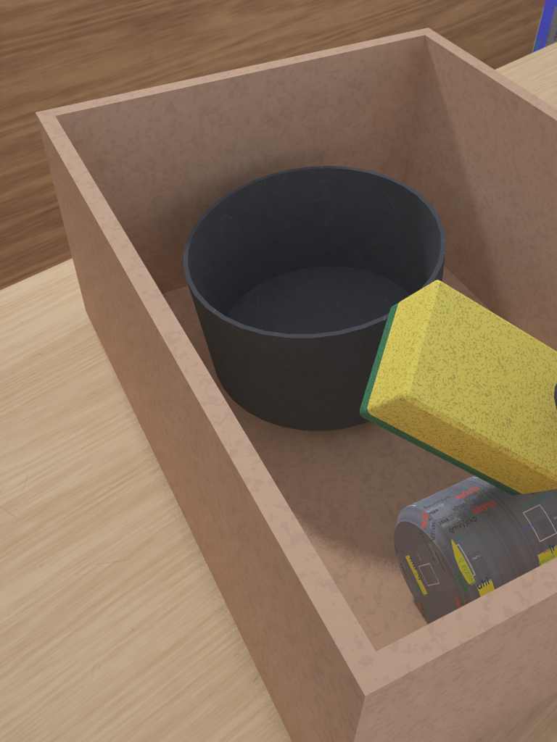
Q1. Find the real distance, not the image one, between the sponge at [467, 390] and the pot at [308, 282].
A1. 27.2 centimetres.

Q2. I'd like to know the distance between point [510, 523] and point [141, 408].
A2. 23.5 centimetres.

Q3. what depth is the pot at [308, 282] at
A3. 58.2 centimetres.

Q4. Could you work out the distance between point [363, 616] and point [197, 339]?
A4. 24.7 centimetres.

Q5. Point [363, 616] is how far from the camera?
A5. 40.9 centimetres.

